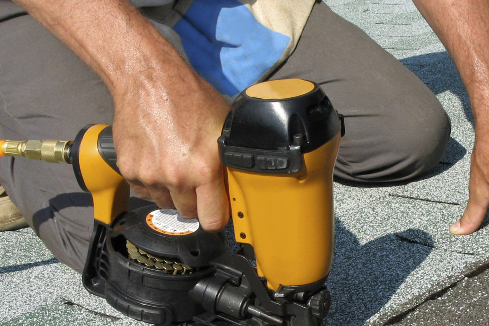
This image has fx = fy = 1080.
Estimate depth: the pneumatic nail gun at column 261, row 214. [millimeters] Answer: 965
